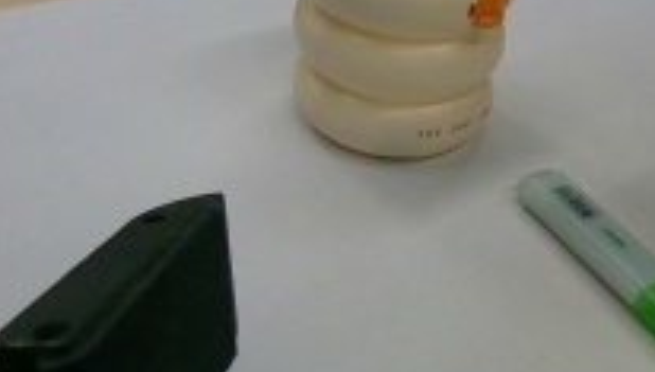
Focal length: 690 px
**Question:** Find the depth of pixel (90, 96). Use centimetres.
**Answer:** 36.8 centimetres.

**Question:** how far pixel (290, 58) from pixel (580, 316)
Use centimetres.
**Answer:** 22.7 centimetres.

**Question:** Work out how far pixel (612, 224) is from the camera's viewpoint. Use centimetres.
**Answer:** 28.4 centimetres.

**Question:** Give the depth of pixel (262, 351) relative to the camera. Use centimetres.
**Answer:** 25.1 centimetres.

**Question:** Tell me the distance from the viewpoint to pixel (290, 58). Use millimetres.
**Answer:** 410 millimetres.

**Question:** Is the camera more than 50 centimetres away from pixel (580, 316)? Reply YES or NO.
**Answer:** NO.

